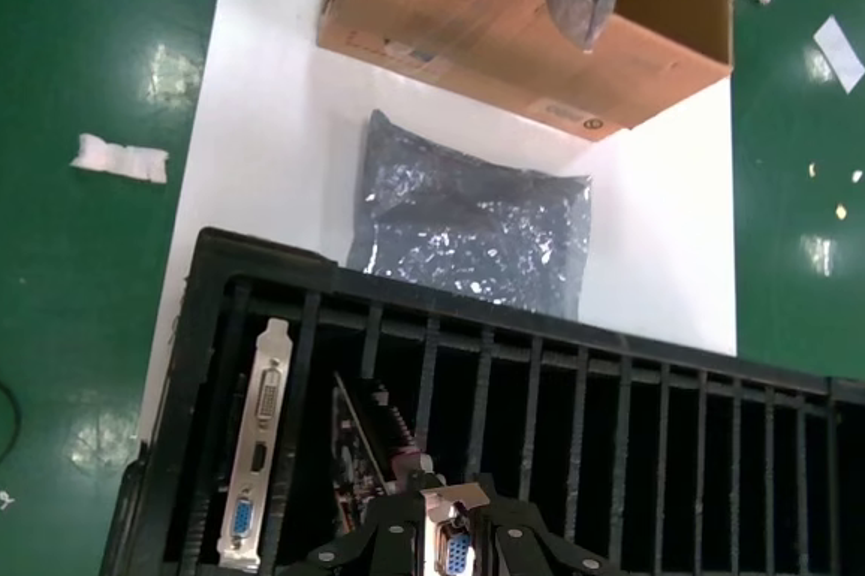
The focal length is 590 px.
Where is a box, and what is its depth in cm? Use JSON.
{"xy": [430, 3], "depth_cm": 43.1}
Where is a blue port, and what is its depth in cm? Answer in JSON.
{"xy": [243, 509], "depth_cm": 28.3}
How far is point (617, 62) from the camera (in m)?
0.47
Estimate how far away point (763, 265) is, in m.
1.81
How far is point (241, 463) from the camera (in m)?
0.29
